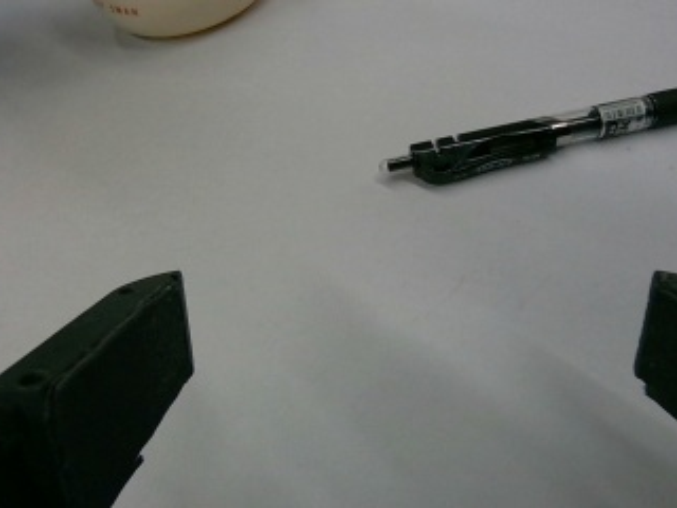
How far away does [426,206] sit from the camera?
15.6cm

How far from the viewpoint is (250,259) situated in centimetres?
15.7

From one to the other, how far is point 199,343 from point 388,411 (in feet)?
0.20

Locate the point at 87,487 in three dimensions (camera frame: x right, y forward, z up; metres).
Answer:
(-0.033, 0.063, -0.031)

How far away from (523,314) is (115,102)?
0.688 feet

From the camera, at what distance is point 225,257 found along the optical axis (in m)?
0.16

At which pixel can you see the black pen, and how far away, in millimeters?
(589, 130), 153 millimeters

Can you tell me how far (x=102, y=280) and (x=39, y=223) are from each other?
0.05 m

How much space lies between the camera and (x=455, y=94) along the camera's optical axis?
0.613ft

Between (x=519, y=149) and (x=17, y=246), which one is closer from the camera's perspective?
(x=519, y=149)

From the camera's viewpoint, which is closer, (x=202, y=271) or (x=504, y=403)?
(x=504, y=403)

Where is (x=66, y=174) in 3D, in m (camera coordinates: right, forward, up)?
(-0.115, 0.203, 0.034)

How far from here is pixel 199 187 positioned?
0.18 meters

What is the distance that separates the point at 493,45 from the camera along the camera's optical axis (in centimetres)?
20.1

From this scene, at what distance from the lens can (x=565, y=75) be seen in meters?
0.18

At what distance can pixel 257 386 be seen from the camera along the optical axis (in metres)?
0.13

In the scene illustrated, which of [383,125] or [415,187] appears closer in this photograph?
[415,187]
